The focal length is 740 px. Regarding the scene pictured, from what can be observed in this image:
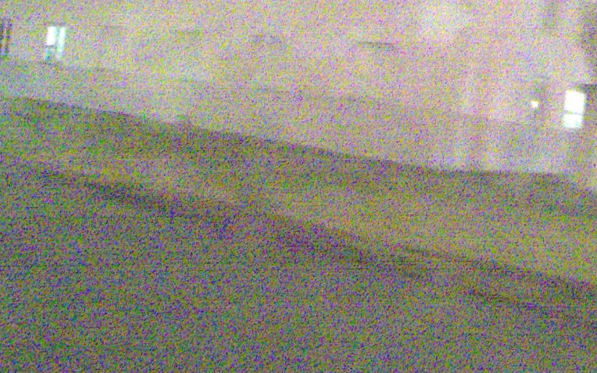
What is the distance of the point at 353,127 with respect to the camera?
62.5ft

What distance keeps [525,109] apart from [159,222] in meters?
14.2

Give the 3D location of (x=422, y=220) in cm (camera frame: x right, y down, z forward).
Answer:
(159, 43, 937)

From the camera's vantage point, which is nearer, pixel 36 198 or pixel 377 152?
pixel 36 198

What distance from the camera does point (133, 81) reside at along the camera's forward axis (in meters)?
25.4

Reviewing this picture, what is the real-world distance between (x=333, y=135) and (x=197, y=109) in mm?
5476

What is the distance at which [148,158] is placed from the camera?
13.8 meters

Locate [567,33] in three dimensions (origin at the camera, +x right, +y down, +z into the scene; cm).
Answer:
(828, -451, 2154)

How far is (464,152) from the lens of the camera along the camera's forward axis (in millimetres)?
17981

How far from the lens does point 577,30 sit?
22.0 m

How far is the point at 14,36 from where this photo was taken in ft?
101

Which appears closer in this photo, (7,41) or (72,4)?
(72,4)

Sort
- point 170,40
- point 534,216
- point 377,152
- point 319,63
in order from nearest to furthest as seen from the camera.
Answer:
point 534,216, point 377,152, point 319,63, point 170,40

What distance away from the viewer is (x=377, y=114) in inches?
728

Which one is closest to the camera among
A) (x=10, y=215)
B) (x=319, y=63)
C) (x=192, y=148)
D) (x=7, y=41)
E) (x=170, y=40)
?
(x=10, y=215)

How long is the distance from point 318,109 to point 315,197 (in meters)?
9.60

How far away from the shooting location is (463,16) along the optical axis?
17.0 meters

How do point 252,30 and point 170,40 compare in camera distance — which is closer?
point 252,30

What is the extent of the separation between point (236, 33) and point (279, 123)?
125 inches

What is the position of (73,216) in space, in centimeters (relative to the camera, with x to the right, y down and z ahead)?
(-232, 29, 842)

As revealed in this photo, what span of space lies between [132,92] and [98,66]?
7.48 feet

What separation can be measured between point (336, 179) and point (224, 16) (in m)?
10.6

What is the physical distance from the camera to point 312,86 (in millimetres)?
19989
